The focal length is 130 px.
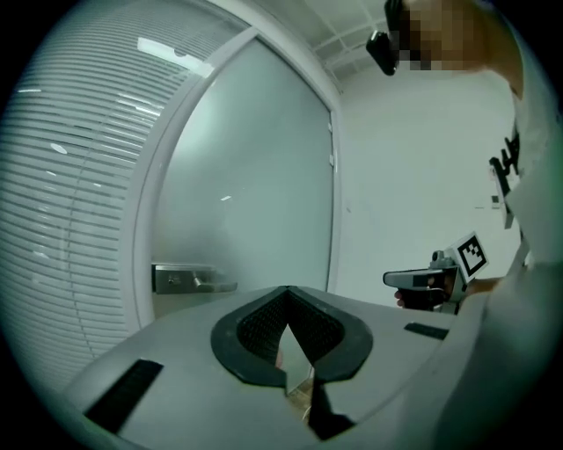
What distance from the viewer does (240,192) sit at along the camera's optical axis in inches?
15.93

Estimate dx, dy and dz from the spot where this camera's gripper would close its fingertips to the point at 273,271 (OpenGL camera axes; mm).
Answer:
(-45, -132, -391)

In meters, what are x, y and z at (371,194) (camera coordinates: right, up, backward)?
(0.680, 0.224, -0.894)

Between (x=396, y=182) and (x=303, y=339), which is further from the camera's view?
(x=396, y=182)

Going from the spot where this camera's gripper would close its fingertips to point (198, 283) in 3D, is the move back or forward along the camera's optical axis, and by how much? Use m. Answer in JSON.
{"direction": "forward", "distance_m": 0.186}

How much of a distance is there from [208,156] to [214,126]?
10.9 cm

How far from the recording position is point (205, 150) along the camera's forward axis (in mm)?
317

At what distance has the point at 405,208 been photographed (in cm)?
71.9

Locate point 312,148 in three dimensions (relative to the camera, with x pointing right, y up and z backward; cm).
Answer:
(17.9, 44.8, -72.1)

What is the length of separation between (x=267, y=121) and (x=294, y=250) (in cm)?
57.6

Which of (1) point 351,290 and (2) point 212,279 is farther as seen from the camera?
(1) point 351,290

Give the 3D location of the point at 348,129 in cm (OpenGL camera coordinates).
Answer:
(64.7, 92.6, -106.1)

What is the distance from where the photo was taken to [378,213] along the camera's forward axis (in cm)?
84.6

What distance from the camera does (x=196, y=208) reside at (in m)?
0.312

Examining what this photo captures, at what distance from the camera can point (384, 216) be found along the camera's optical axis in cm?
81.5

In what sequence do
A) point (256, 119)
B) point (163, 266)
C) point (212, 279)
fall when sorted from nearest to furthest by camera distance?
point (163, 266) → point (212, 279) → point (256, 119)

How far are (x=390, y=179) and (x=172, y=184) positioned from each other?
1.225m

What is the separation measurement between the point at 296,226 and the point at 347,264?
2.033 feet

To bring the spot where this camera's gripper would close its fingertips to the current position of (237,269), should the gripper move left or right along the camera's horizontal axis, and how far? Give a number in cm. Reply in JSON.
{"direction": "left", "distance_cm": 15.2}

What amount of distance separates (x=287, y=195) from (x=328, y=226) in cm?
41.3

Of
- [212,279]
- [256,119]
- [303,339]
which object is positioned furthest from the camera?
[256,119]

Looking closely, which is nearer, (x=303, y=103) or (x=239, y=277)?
(x=239, y=277)

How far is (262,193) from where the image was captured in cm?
46.6

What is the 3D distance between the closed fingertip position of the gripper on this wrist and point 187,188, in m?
0.343

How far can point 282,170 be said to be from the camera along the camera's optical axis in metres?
0.541

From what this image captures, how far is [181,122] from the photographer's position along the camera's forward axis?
0.759 feet

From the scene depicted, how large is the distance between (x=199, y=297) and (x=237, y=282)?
12.7 centimetres
